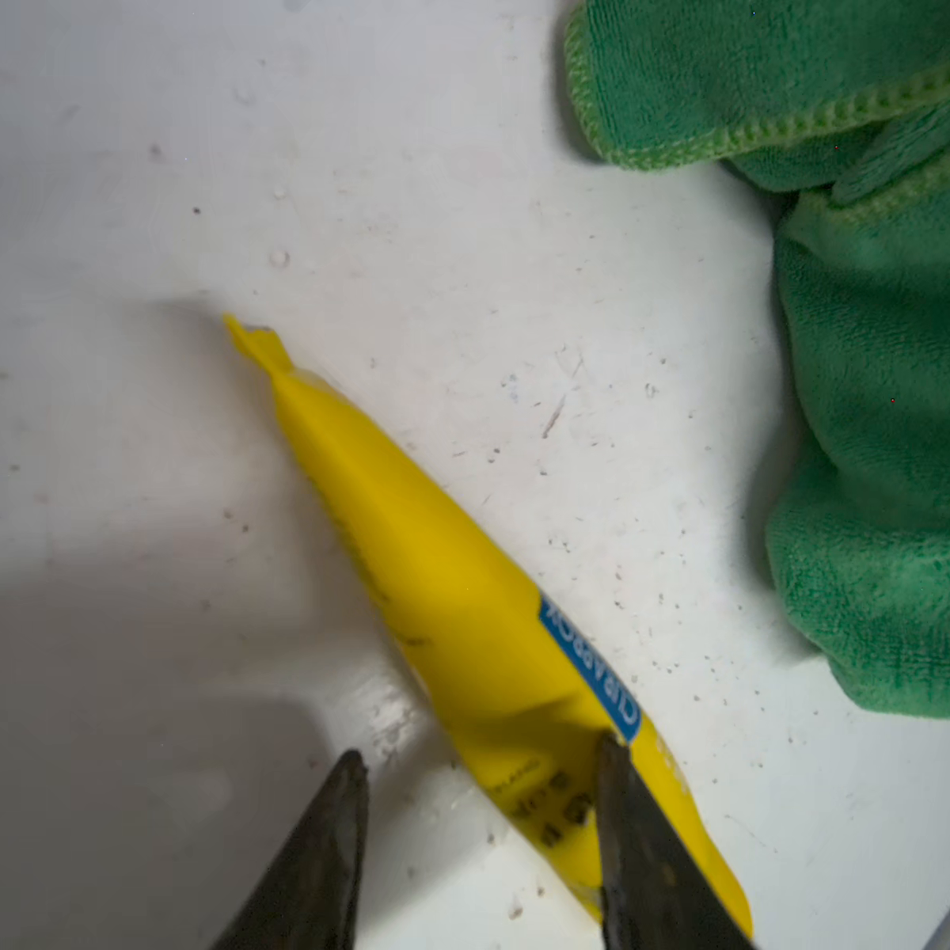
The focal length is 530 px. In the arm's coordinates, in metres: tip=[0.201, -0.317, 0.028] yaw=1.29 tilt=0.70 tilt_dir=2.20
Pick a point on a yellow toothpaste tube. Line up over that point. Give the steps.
Yellow toothpaste tube: pixel (439, 592)
Where the gripper would land: (474, 767)
Gap right in the picture ≈ -0.008 m
Gap up in the picture ≈ 0.031 m
Picture right, in the arm's axes = (cos(yaw), sin(yaw)) = (cos(1.29), sin(1.29)) = (0.277, 0.961)
Picture up, in the arm's axes = (-sin(yaw), cos(yaw)) = (-0.961, 0.277)
Move = gap right × picture right + gap up × picture up = -0.008 × (0.277, 0.961) + 0.031 × (-0.961, 0.277) = (-0.032, 0.001) m
Goal = tip + move = (0.201, -0.317) + (-0.032, 0.001) = (0.169, -0.316) m
Distance to move = √((-0.032)² + 0.001²) = 0.032 m
Already lined up (within 0.02 m)? 0.032 ≥ 0.02, so no
